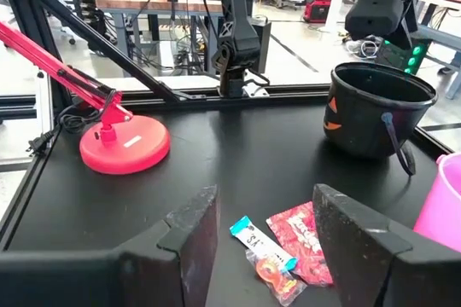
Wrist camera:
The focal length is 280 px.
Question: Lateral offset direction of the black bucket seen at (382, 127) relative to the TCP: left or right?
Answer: right

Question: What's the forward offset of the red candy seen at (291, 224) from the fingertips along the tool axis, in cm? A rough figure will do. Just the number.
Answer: 22

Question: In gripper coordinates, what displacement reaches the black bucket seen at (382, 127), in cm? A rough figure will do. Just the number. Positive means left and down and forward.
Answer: [-22, 6, 33]

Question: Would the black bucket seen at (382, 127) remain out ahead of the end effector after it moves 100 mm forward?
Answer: yes

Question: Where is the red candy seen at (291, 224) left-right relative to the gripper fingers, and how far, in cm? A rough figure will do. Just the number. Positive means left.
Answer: -6

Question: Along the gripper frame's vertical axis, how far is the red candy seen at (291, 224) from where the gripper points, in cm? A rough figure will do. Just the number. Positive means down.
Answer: 17

